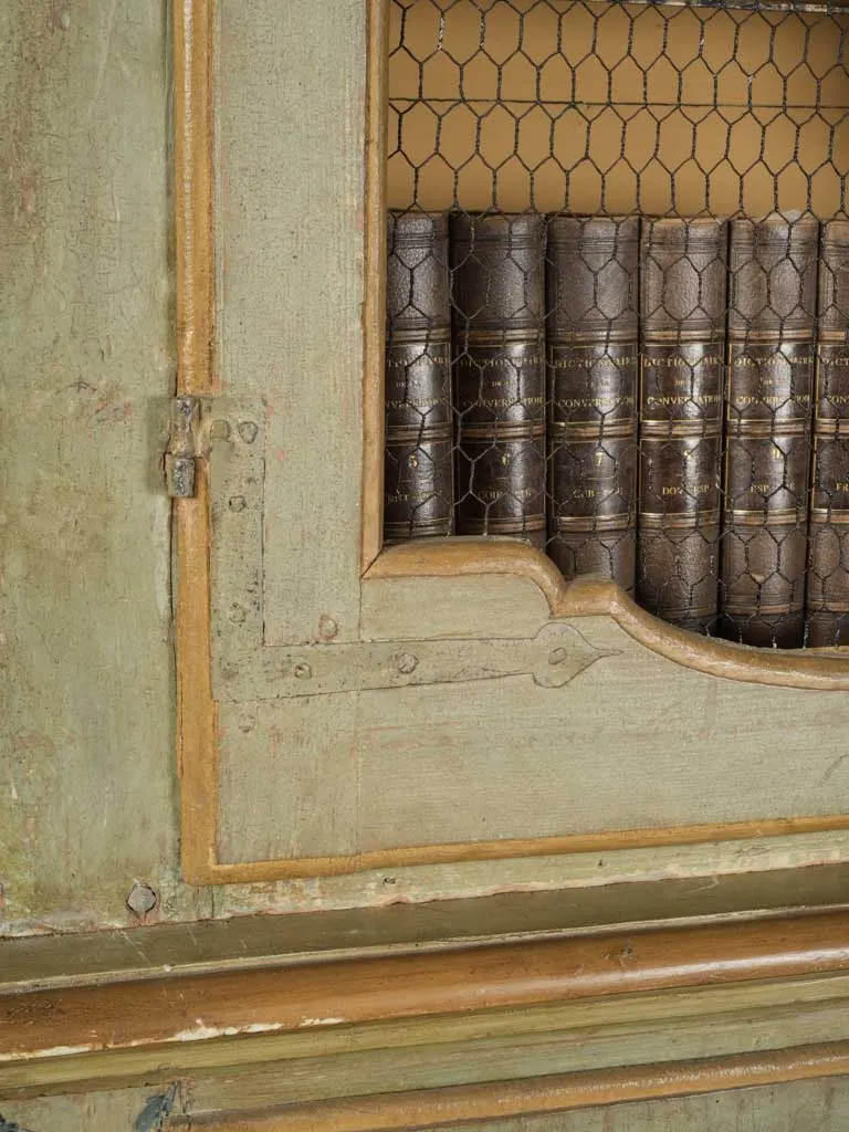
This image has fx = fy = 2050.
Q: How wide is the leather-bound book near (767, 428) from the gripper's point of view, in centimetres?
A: 4.8 centimetres
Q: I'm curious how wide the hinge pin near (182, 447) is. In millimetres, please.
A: 14 millimetres
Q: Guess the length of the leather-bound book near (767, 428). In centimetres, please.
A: 25.0 centimetres
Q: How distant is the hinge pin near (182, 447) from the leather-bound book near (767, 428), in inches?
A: 14.4 inches
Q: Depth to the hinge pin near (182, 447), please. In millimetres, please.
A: 1022 millimetres
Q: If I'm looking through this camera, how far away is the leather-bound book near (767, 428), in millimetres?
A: 1197 millimetres
